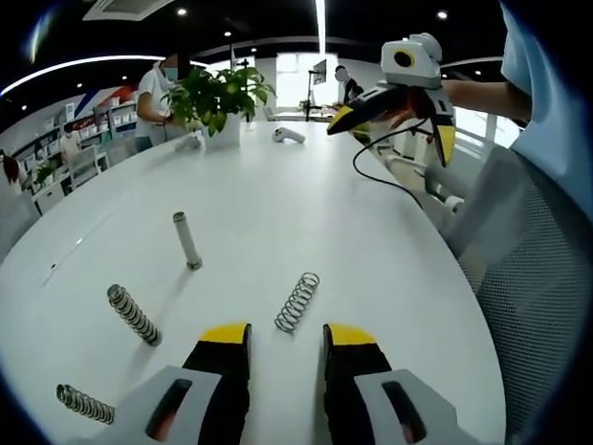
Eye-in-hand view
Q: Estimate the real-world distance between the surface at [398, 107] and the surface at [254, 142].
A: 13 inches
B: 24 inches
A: B
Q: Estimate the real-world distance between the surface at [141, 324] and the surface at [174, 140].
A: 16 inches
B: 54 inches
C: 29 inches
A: B
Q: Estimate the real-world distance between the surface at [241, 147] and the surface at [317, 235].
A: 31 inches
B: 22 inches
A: B
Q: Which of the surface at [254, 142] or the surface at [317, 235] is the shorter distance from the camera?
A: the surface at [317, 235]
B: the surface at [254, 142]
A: A
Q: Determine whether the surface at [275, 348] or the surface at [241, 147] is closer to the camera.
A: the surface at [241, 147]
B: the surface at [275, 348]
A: B
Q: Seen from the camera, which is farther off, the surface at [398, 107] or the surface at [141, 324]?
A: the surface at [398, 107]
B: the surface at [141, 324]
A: A
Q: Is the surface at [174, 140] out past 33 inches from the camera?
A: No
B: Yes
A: B
